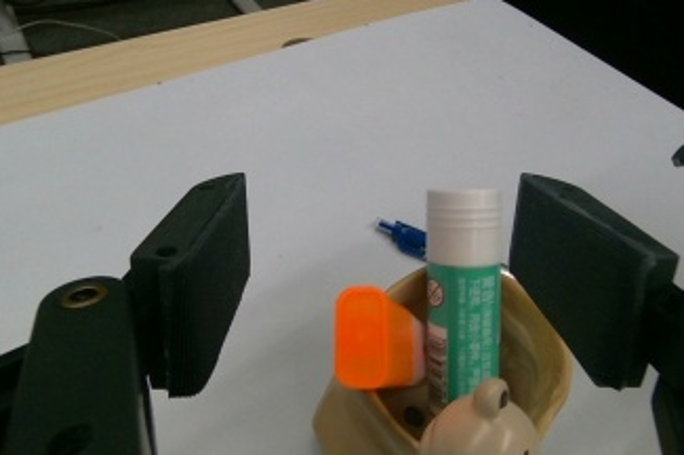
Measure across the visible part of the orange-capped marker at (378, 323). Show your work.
True span: about 2.3 cm
Edge pixels: (378, 287), (378, 388)
Span in pixels = 388 - 287 = 101 px
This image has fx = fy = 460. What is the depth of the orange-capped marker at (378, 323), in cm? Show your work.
Depth = focal length * true span / span in pixels = 460 * 2.3 / 101 = 10.5 cm
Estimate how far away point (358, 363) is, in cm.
10.7
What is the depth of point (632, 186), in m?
0.34
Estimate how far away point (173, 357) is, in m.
0.07
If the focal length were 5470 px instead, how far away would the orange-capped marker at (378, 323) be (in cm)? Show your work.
Depth = focal length * true span / span in pixels = 5470 * 2.3 / 101 = 124.6 cm
